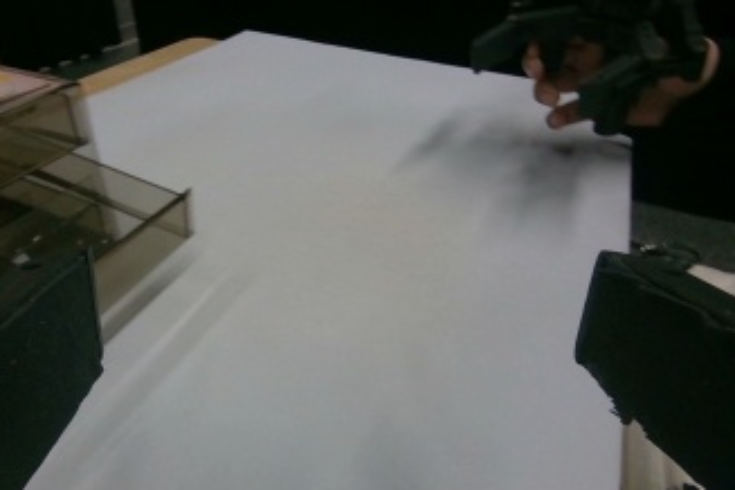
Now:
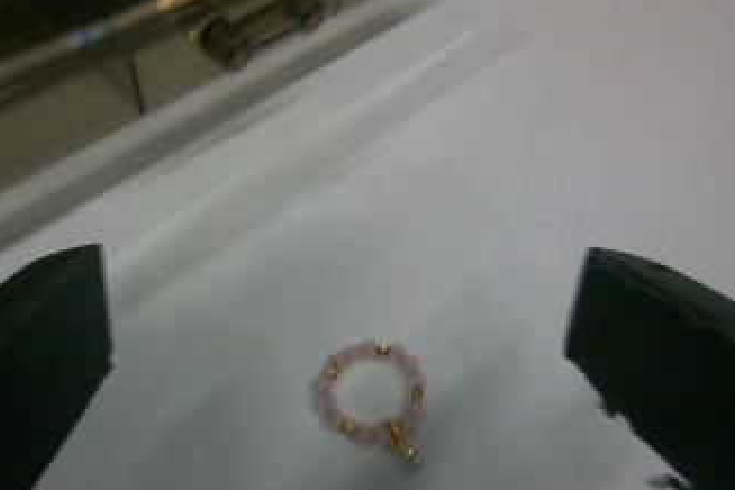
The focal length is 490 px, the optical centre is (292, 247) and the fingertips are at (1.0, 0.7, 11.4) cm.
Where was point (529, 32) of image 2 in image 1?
[255, 274]
